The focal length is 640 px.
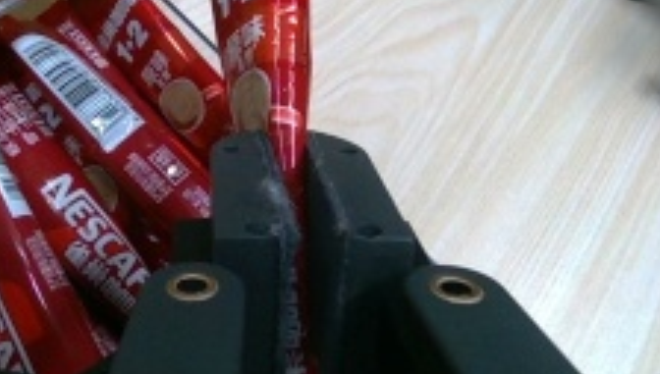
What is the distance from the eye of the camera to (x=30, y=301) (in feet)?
0.365

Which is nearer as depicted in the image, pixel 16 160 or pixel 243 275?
pixel 243 275

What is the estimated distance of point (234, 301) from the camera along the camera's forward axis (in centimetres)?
6.9

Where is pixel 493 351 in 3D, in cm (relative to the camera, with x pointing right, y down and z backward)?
(1.5, 1.5, -6.5)

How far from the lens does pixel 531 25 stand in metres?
0.360

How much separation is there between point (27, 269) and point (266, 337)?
0.200 ft

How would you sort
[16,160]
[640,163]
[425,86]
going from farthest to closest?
[640,163], [425,86], [16,160]

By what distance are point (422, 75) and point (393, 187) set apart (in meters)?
0.070

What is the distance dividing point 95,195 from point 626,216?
24.1 cm

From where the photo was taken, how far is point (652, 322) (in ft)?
0.898

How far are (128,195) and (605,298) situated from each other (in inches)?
7.94

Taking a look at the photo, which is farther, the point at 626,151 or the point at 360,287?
the point at 626,151

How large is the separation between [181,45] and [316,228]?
3.57 inches

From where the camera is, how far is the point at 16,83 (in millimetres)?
149

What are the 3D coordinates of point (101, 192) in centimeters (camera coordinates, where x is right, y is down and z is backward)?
(-5.4, 0.2, -14.6)

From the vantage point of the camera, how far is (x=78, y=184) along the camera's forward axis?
14.2cm

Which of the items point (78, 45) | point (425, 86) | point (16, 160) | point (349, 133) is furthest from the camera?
point (425, 86)

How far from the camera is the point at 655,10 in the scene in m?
0.409

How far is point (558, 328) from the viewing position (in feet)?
0.841

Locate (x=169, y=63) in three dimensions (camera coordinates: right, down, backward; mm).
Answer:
(-42, -32, -162)

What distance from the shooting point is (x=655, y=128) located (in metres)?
0.345

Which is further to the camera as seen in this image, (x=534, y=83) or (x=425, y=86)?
(x=534, y=83)

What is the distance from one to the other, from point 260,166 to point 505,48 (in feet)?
0.898
